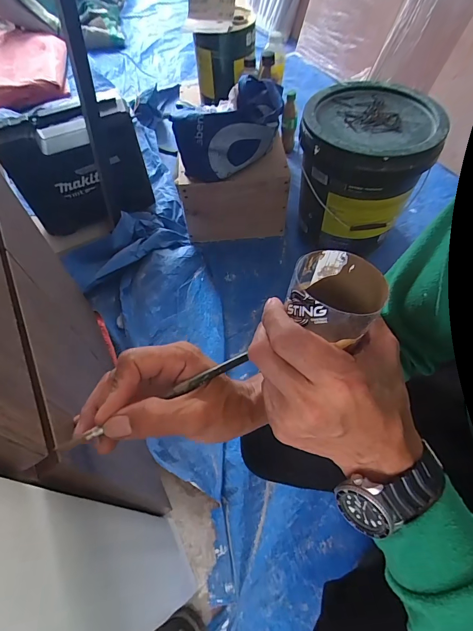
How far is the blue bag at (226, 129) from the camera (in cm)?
78.7
